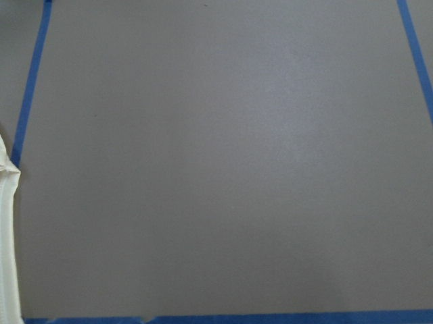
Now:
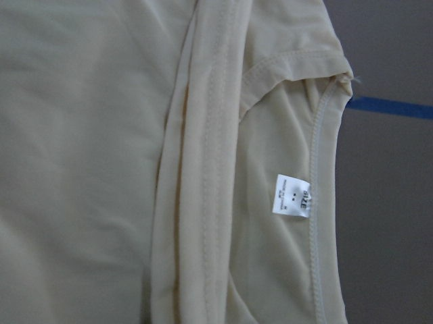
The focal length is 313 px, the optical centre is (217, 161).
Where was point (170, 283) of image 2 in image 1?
out of view
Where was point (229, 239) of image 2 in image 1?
out of view
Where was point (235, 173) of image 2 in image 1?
out of view
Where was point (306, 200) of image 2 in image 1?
out of view
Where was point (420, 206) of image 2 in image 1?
out of view
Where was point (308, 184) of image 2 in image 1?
out of view
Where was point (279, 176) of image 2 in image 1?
out of view
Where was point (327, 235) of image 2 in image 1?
out of view
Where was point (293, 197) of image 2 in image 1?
out of view
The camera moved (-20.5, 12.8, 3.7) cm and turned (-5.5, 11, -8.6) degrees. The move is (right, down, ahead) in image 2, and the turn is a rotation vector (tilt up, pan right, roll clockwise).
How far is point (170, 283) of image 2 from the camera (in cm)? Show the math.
In image 1: out of view, so can't triangulate
Depth ≈ 14.6 cm
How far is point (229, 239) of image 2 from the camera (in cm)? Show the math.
In image 1: out of view, so can't triangulate
Depth ≈ 15.8 cm
